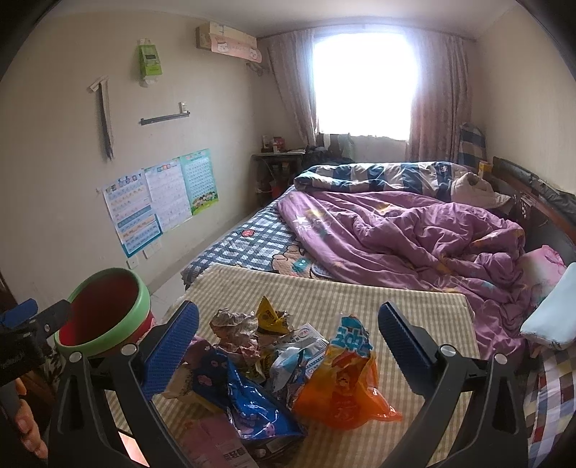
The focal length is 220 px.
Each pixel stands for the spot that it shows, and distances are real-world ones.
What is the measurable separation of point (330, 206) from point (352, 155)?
152.3 centimetres

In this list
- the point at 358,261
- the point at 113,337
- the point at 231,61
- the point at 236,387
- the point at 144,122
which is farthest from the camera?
the point at 231,61

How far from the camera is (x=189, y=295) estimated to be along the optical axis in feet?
1.29

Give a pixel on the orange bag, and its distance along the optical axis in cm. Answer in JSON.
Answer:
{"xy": [345, 392], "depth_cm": 17.2}

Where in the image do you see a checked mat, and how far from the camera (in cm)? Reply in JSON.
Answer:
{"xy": [414, 309], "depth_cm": 31.6}

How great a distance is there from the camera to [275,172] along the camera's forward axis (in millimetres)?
2897

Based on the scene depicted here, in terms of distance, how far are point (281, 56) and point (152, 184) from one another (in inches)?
90.10

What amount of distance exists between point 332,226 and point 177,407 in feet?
3.71

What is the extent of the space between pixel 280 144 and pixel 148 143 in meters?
1.87

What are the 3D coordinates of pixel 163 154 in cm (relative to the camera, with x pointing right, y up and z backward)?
(-102.1, 72.8, -149.4)

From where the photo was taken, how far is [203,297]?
0.39 meters

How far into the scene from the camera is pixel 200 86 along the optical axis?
64.10 inches

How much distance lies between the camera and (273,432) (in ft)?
0.40

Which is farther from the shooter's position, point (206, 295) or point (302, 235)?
point (302, 235)

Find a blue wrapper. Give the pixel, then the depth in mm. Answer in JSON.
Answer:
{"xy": [248, 403], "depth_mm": 150}

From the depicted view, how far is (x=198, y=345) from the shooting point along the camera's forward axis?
0.18 meters

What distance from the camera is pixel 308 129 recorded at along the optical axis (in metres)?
2.53

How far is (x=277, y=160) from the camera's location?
2.83 meters

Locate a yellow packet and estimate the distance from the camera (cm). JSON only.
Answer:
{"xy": [268, 316], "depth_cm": 25.8}

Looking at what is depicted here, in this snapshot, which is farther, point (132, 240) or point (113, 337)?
point (132, 240)

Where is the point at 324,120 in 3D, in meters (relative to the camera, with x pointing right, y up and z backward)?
(0.465, 1.577, -2.503)
